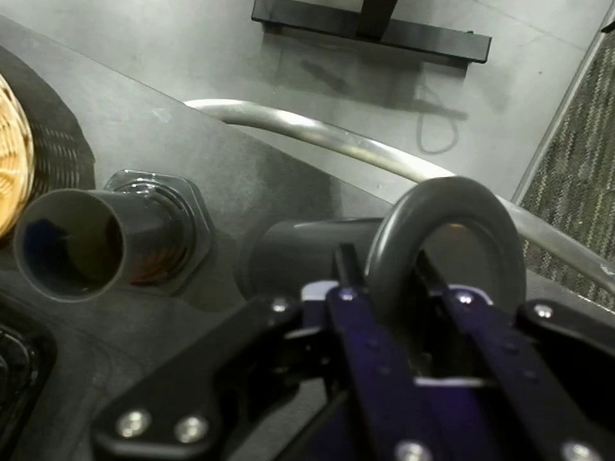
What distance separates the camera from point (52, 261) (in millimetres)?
280

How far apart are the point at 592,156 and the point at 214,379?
4.636ft

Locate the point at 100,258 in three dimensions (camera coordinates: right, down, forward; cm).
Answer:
(-14.3, 1.9, 32.2)

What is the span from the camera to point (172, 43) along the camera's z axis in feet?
3.800

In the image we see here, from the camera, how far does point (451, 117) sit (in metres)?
1.237

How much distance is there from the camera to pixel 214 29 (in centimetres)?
115.7

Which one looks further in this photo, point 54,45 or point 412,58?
point 412,58

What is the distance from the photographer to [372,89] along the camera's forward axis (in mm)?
1174

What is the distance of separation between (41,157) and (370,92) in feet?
3.044

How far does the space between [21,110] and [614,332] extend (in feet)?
1.175

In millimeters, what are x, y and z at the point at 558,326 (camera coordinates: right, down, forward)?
(61, 24, 116)

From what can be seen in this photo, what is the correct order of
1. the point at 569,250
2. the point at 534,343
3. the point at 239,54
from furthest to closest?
1. the point at 239,54
2. the point at 569,250
3. the point at 534,343

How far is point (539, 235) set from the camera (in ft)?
1.544

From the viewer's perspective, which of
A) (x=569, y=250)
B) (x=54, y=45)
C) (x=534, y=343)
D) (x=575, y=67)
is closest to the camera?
(x=534, y=343)

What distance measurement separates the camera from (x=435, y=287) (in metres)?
0.139

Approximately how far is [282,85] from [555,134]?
0.729 meters

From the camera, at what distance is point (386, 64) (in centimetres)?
117.5

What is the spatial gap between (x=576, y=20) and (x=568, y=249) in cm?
105.3

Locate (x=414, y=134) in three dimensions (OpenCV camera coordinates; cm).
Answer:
(26.9, -24.1, 118.5)

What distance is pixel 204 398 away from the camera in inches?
3.47

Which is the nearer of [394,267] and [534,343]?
[534,343]

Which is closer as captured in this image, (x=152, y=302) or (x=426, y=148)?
(x=152, y=302)

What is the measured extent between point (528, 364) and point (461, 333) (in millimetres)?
19
